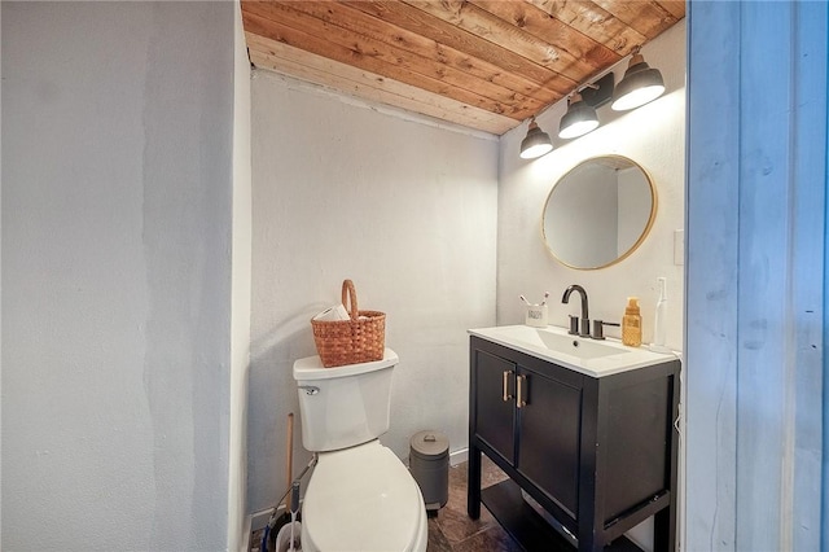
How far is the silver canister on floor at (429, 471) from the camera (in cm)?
145.1
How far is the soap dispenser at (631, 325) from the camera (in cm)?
119.3
